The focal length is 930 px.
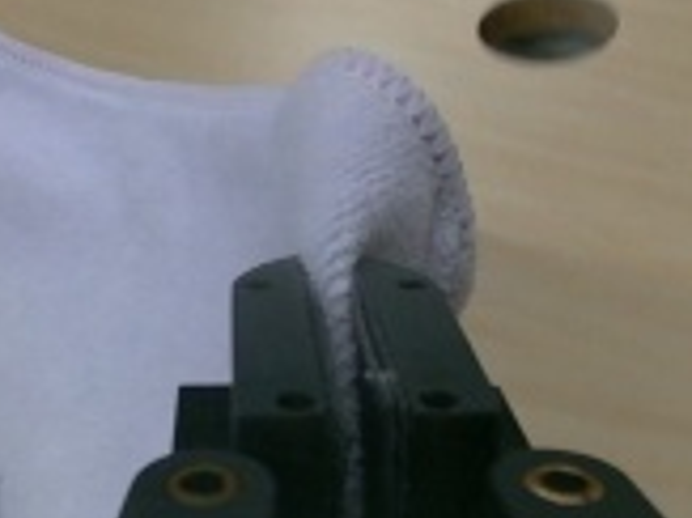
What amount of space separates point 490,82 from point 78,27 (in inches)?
7.33

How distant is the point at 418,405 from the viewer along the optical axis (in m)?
0.08

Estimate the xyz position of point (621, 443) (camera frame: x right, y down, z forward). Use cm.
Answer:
(6.4, 4.3, 22.3)

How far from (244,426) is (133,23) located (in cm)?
35.1

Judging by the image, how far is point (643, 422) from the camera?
8.92 inches

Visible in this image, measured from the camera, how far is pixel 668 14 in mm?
344

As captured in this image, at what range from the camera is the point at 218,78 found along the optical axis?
354 mm

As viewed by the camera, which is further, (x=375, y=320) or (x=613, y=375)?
(x=613, y=375)

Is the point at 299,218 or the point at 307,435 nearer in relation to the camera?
the point at 307,435

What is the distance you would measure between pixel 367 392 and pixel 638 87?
25.7cm

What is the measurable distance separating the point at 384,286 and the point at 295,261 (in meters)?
0.01

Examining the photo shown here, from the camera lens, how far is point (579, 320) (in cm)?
25.1

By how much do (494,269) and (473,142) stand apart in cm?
5.8

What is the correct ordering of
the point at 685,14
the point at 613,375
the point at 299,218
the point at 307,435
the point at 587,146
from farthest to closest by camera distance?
the point at 685,14
the point at 587,146
the point at 613,375
the point at 299,218
the point at 307,435

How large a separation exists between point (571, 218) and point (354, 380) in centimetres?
19.8

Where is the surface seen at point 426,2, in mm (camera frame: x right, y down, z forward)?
(31, -101, 372)

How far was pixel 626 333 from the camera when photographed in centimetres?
24.6

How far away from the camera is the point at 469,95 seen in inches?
12.80

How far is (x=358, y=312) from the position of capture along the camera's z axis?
0.10 metres

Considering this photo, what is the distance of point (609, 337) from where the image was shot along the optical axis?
9.64 inches

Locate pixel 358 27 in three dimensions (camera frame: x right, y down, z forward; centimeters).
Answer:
(0.4, -9.0, 36.6)

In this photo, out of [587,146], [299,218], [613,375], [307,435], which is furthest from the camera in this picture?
[587,146]
